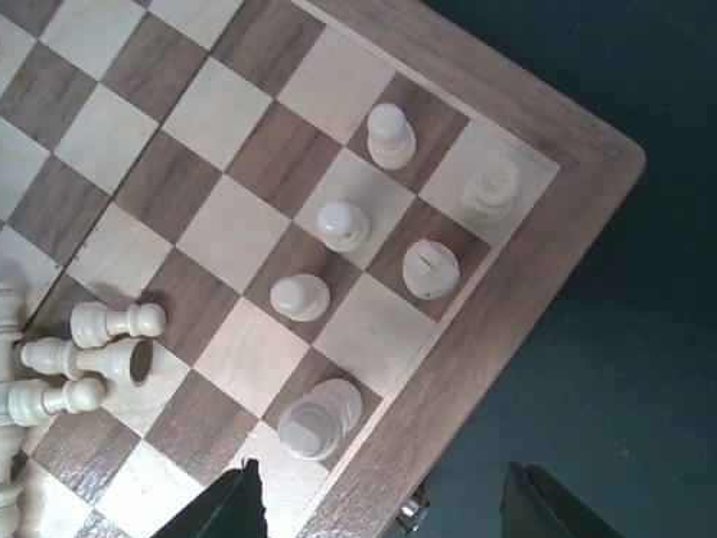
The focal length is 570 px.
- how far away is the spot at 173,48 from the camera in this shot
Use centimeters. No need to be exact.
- It's about 20 centimeters away.
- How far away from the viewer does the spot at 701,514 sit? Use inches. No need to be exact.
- Depth: 8 inches.
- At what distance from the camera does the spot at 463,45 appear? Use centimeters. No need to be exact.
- About 19 centimeters from the camera.
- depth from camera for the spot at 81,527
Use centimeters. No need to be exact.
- 19 centimeters or so.
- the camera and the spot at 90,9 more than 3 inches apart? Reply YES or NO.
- YES
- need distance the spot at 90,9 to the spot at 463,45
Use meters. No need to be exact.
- It comes to 0.13 meters.
